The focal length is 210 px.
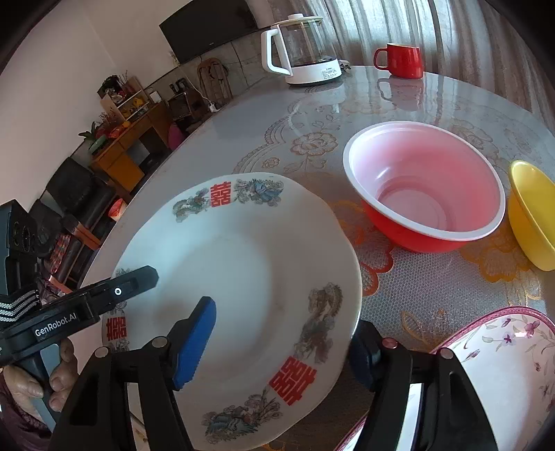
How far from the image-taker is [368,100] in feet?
0.868

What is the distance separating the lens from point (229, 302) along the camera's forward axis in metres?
0.140

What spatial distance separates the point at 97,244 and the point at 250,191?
7.671 feet

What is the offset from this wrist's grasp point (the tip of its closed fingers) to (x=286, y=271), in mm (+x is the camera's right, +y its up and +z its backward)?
(8, 18, -6)

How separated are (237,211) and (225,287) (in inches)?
2.31

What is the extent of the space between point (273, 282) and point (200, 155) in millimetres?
260

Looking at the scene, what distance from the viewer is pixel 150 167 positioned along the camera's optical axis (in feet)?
7.463

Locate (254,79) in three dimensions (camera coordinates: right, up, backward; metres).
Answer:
(-0.158, 1.479, -1.518)

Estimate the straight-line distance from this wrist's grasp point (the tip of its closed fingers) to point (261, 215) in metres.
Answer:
0.061

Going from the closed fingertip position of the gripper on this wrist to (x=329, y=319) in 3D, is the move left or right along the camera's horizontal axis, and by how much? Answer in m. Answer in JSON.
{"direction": "right", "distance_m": 0.025}

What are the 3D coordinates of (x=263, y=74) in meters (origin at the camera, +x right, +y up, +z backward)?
(-0.073, 1.474, -1.442)

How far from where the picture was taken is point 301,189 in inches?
5.35

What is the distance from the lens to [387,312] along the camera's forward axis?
11.0 cm

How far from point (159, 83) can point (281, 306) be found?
288.7 centimetres

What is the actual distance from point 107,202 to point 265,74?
6.672 feet

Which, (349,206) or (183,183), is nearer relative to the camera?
(349,206)

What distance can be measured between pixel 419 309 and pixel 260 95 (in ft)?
1.653

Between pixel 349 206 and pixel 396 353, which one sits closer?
pixel 396 353

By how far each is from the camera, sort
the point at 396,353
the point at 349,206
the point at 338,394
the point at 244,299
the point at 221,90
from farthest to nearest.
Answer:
the point at 221,90, the point at 349,206, the point at 244,299, the point at 338,394, the point at 396,353

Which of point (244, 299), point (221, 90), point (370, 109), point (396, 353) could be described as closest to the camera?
point (396, 353)

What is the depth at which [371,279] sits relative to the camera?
125mm

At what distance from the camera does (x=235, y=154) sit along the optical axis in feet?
0.873

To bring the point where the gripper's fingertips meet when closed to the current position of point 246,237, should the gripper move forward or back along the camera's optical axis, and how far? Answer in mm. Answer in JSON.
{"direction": "forward", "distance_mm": 31}

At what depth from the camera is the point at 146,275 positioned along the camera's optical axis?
14.2cm

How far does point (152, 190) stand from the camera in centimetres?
29.6

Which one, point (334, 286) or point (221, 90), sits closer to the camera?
point (334, 286)

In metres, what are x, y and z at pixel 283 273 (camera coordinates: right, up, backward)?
(0.007, -0.020, -0.136)
